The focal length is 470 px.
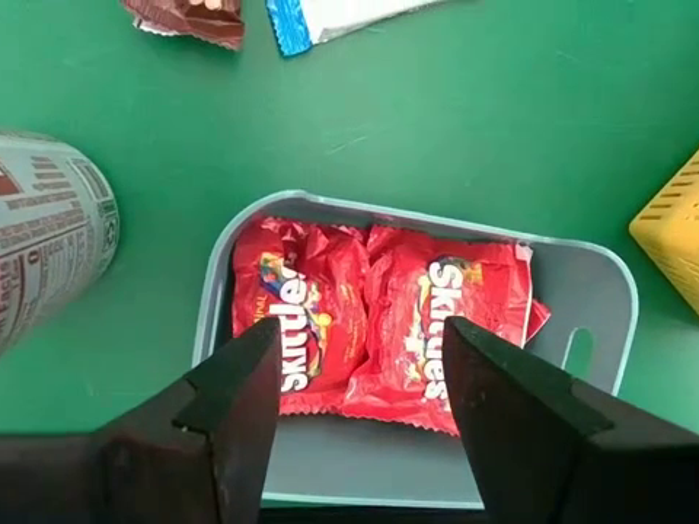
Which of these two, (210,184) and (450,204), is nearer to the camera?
(210,184)

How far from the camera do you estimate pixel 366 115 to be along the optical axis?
20.2cm

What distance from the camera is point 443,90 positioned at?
8.18 inches

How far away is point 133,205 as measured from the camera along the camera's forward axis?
18.7cm

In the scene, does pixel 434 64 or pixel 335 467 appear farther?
pixel 434 64

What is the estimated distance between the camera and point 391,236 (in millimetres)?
188

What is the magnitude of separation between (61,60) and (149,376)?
13.2 centimetres

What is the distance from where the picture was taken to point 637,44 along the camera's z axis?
224 millimetres

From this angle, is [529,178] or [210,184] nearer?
[210,184]

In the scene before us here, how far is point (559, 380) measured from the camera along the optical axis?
2.92 inches

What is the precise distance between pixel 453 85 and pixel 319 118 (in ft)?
0.200

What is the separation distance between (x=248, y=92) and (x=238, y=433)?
158 mm

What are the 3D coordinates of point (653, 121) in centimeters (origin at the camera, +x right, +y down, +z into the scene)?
(14.5, -6.7, 23.4)

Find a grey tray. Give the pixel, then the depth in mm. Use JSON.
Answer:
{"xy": [584, 315], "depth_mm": 197}

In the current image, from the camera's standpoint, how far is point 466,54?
0.207 m

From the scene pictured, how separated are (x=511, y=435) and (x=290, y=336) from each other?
0.348 feet

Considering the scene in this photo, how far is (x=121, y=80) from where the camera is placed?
0.584 feet

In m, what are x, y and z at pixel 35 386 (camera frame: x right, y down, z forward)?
(-0.134, 0.053, 0.192)
